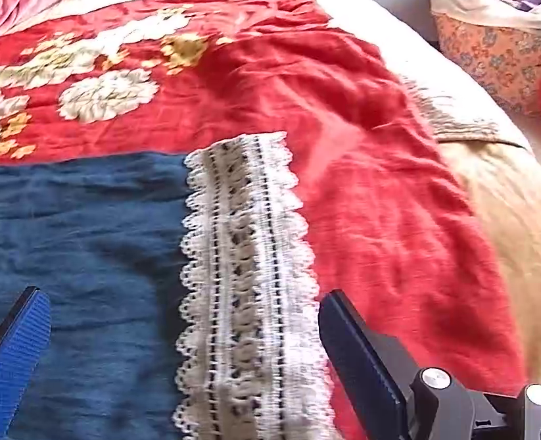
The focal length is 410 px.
Depth reading at pixel x=107, y=202? Answer in cm. No need to be exact. around 25 centimetres
nearer the camera? pixel x=104, y=341 or pixel x=38, y=97 pixel x=104, y=341
What distance separates pixel x=398, y=291 from the camera? Answer in cm. No need to be exact. around 21 centimetres
Which sits in front relative to the camera, pixel x=296, y=12 or pixel x=143, y=195? pixel x=143, y=195
Depth estimate for pixel x=117, y=256, please. Answer in cm. No need to be exact. around 22 centimetres
Straight-line distance, pixel x=296, y=12 to pixel x=143, y=195? Answer in cm. No need to be exact. around 42 centimetres
